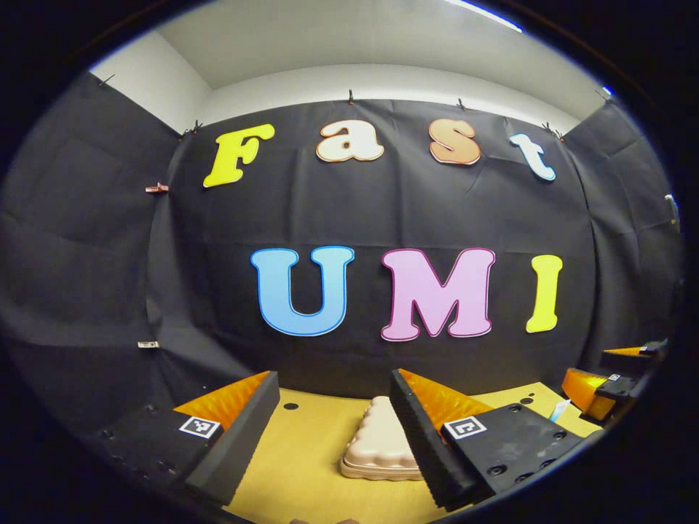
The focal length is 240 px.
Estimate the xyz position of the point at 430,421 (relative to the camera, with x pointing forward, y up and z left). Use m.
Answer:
(0.073, -0.076, -0.035)

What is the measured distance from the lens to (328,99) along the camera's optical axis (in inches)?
31.73

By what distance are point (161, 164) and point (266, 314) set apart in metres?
0.881

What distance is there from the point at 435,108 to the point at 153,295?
145.0cm

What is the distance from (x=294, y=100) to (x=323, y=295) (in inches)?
38.50

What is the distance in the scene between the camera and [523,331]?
619 millimetres

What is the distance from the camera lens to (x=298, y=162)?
733mm

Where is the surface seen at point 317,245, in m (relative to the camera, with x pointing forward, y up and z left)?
(0.696, 0.055, 0.096)

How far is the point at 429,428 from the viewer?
67mm

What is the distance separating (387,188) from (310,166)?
0.894 ft

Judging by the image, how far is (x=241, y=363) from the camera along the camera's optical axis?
755 millimetres

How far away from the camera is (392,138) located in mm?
738

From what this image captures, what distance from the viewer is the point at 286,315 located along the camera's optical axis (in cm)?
70.2

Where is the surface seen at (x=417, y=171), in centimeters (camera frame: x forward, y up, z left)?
(71.2, 34.3, -22.8)

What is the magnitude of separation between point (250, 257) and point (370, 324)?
17.49 inches

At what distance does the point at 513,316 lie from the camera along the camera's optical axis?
24.65 inches

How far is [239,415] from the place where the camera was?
0.252ft

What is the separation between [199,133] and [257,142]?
15.93 inches
